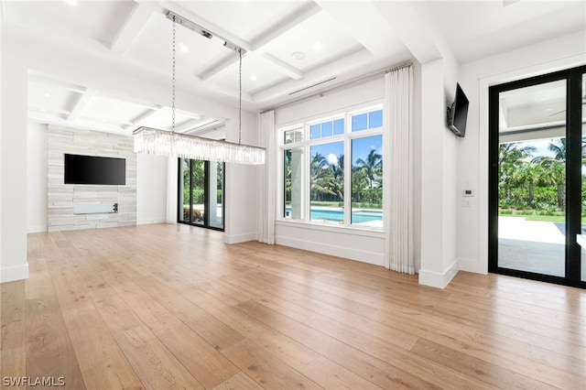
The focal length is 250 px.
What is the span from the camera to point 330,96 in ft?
15.7

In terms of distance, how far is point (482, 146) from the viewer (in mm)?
3654

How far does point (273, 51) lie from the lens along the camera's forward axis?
3.71 metres

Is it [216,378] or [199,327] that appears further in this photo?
[199,327]

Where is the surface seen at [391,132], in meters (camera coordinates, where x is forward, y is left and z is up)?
(3.91, -1.53, 0.98)

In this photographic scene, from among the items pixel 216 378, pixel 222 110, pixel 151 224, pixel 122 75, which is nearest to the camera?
pixel 216 378

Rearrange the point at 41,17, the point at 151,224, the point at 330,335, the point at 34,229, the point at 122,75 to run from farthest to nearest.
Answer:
1. the point at 151,224
2. the point at 34,229
3. the point at 122,75
4. the point at 41,17
5. the point at 330,335

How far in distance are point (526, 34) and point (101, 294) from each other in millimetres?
5882

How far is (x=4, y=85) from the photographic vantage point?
313 centimetres

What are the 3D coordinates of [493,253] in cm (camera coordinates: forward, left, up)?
(367, -293, -85)

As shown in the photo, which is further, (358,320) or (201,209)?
(201,209)

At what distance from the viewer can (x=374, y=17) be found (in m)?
2.73

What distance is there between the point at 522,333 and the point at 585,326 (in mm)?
648

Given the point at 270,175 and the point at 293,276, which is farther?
the point at 270,175

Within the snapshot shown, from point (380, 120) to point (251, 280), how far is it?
331 centimetres

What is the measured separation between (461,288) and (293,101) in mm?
4383

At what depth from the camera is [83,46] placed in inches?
131

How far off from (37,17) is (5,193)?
218cm

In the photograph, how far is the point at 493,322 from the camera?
7.52 ft

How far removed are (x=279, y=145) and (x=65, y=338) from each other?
4.72 meters

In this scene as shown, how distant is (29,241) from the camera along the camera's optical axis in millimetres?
5895

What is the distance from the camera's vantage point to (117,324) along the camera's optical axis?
7.30 ft

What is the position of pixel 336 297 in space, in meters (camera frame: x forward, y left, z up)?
(2.82, -0.49, -1.16)
